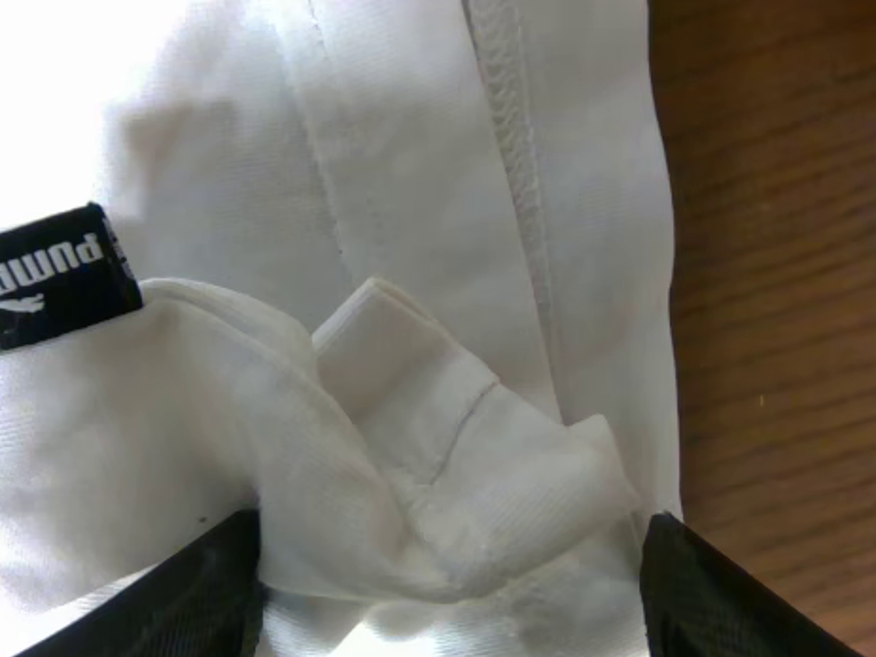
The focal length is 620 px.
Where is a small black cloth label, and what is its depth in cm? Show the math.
Position in the image: (35, 281)
Endpoints: (17, 227), (50, 338)
Apparent span = sqrt((50 - 17)^2 + (338 - 227)^2) = 116 px
Physical span: about 1.5 cm
Distance = focal length * physical span / apparent span = 620 * 1.5 / 116 = 8.0 cm
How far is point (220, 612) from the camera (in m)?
0.079
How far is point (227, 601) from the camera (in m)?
0.081
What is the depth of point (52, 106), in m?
0.082
